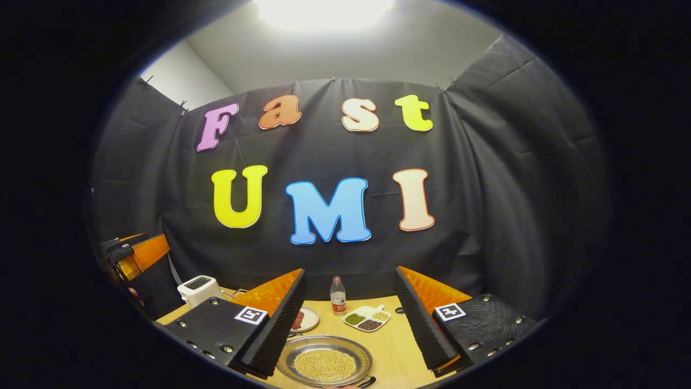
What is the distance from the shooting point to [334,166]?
0.752 m

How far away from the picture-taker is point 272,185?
0.730m

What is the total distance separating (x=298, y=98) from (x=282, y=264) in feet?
3.207

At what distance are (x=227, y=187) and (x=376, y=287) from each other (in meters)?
0.901

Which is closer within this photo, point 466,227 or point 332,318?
point 332,318

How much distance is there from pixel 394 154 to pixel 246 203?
739mm

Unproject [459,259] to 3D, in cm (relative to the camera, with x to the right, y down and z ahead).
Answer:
(57.4, 34.7, 68.9)

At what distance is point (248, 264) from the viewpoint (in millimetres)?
686

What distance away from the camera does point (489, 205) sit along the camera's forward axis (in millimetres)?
635

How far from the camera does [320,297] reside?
0.704 metres

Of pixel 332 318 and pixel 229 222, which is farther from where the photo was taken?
pixel 229 222

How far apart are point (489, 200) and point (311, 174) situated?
879 mm

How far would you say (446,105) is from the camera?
0.820 m

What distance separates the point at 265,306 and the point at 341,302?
63.6cm

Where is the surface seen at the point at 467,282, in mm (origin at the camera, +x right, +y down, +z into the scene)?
(628, 492, 632)

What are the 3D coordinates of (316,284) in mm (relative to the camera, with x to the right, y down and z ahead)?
(-138, 458, 709)

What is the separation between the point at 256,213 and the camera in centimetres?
70.5

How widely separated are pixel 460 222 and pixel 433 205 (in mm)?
192

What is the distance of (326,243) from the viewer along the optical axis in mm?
722

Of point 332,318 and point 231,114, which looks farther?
point 231,114

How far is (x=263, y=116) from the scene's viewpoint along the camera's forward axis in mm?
762
